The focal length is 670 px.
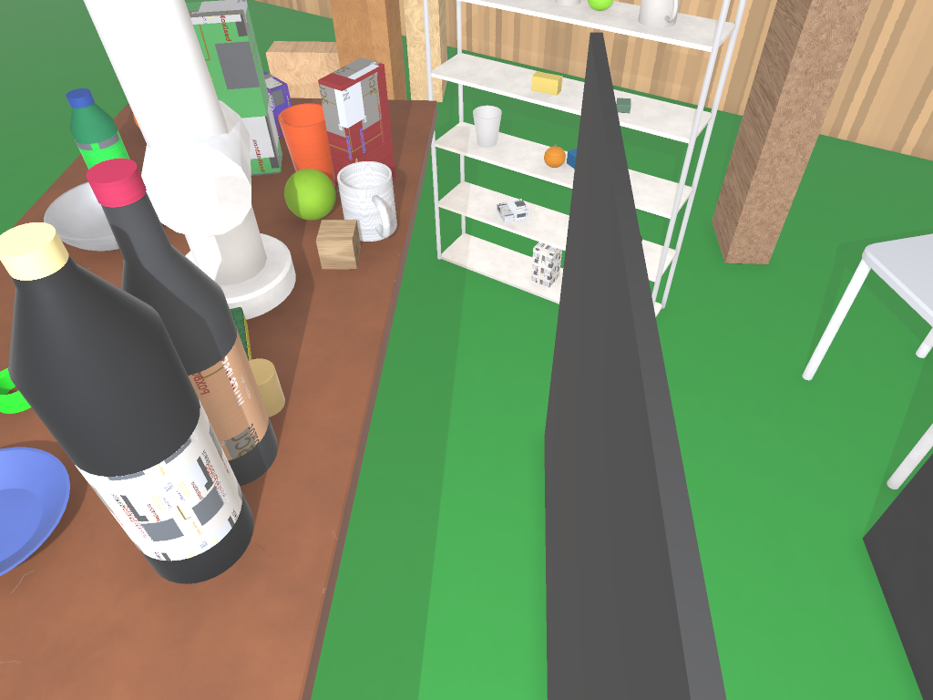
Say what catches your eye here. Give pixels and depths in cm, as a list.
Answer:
- ball [310, 194]: 85.0 cm
- cup [307, 138]: 86.9 cm

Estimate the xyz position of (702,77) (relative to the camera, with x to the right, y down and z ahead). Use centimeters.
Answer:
(109.1, -125.5, 307.3)

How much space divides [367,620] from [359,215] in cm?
99.9

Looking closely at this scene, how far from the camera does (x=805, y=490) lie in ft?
5.526

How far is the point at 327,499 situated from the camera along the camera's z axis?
1.952 ft

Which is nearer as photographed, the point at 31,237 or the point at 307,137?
the point at 31,237

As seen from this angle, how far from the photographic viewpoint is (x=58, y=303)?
1.186 feet

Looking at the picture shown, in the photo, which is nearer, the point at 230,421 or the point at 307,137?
the point at 230,421

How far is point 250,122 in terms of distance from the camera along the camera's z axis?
92.2cm

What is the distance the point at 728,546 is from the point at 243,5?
1.475m

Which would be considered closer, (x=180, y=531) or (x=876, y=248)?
(x=180, y=531)

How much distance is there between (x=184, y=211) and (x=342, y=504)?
32.9 cm

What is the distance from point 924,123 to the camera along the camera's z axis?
8.909 feet

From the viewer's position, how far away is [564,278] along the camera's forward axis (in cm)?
135.8

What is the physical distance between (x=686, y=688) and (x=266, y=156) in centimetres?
85.5

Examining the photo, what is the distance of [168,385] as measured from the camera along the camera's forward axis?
0.419m

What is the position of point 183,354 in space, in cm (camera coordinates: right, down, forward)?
(-20.6, 0.3, 48.4)

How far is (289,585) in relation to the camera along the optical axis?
0.540m
